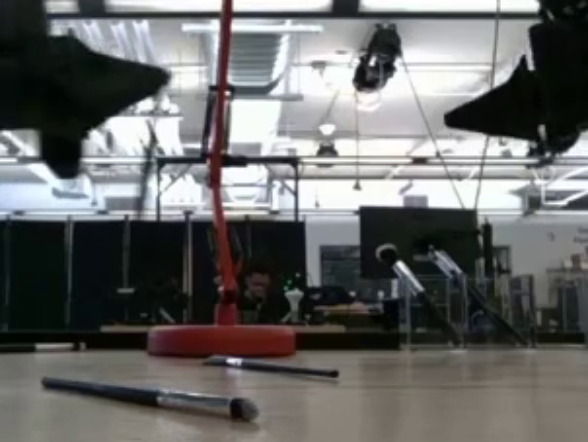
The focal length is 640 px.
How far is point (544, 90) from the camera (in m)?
0.42
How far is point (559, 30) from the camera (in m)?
0.42
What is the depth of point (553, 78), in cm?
41.7
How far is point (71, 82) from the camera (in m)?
0.46
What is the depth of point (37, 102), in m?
0.45
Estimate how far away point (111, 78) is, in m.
0.47
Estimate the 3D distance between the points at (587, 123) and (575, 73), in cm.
8.7
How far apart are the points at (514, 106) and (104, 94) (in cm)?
31.7
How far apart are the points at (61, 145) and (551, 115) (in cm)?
37.2
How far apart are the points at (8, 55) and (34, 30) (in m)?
0.08
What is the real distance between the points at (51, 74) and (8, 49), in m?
0.07
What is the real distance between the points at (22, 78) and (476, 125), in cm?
35.3
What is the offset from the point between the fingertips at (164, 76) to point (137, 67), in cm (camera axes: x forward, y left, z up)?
-1.1, 2.0, 0.4
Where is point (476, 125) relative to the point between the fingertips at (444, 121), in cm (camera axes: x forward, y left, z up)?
-2.3, -1.8, -0.8
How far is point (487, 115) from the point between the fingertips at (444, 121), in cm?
3.9
